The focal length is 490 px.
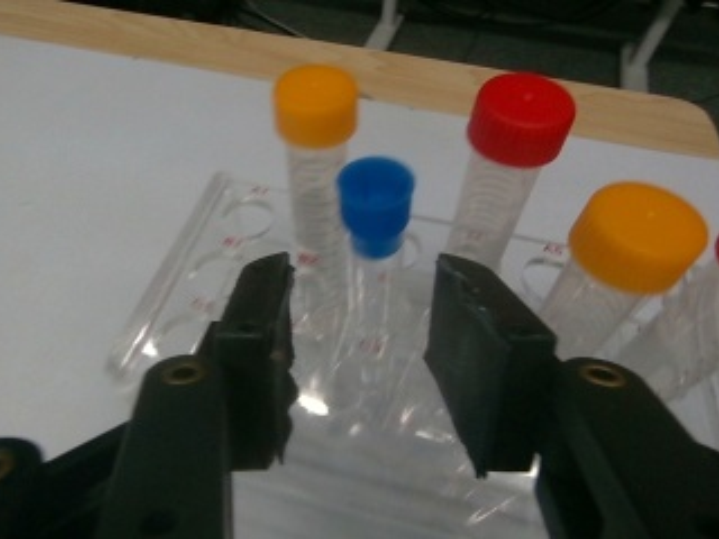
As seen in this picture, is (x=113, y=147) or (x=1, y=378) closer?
(x=1, y=378)

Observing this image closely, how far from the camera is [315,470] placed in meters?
0.176

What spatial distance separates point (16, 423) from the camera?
17.8cm

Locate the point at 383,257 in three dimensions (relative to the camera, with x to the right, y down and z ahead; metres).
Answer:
(0.005, -0.003, 0.112)

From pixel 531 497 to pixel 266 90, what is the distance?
0.898ft

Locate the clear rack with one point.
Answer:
[210,279]

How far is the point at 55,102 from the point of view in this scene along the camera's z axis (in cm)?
30.0

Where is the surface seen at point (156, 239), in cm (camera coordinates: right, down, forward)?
(-10.3, -1.5, 23.9)

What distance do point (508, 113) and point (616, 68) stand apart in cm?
169.6

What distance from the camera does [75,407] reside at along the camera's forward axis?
0.184 m

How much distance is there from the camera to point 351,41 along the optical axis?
1557mm

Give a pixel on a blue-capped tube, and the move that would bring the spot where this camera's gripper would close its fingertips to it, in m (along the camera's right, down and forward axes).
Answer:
[374, 241], offset (0.005, -0.013, -0.004)

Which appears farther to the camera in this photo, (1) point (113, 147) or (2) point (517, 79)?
(1) point (113, 147)

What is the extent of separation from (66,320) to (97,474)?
174 mm

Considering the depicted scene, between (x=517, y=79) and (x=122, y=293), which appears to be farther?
(x=122, y=293)

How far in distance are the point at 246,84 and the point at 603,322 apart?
11.16 inches

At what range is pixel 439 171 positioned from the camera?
282mm

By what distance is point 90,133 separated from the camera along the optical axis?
0.929ft

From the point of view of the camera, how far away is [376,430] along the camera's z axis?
17.5 centimetres
